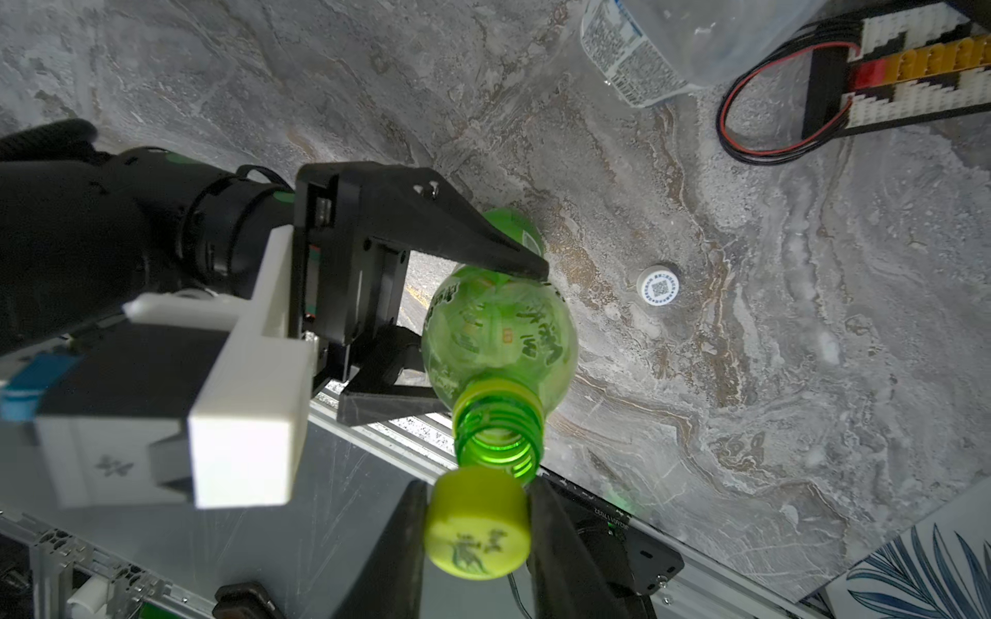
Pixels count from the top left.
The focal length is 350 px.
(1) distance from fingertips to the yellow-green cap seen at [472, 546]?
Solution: 1.4 cm
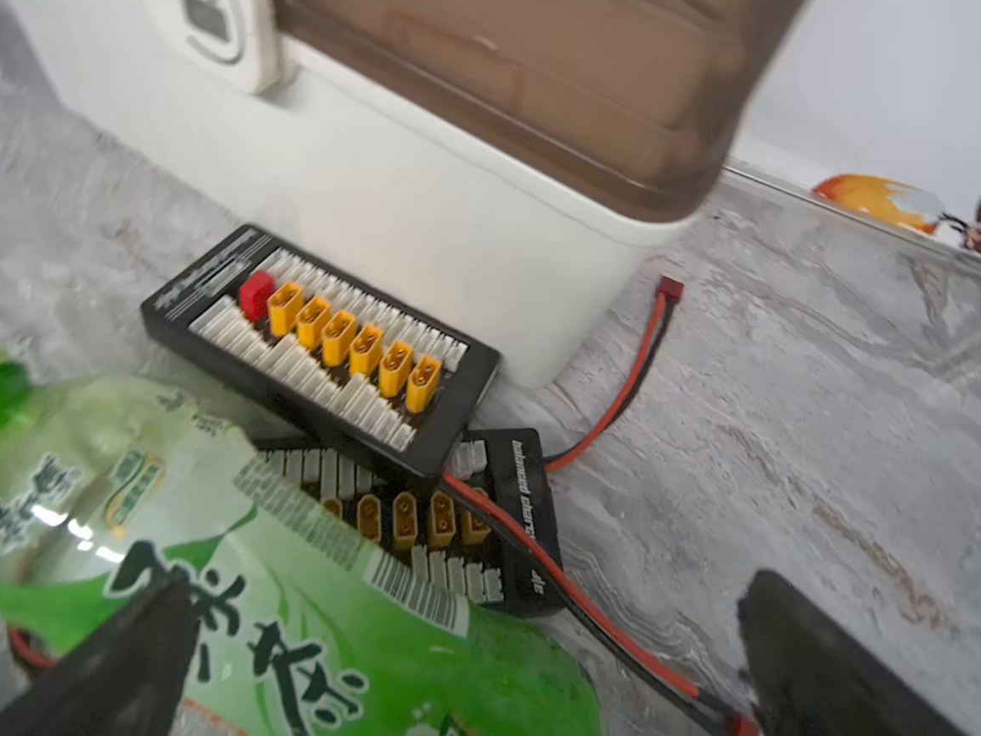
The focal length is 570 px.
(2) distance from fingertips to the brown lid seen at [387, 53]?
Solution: 14.5 cm
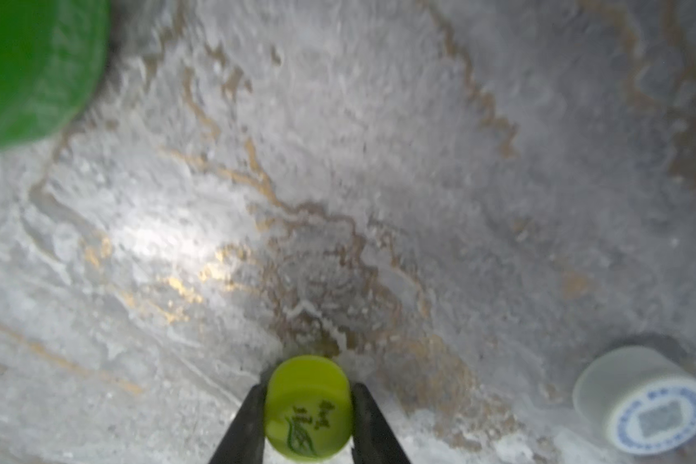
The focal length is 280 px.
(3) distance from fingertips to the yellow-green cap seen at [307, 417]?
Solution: 1.5 cm
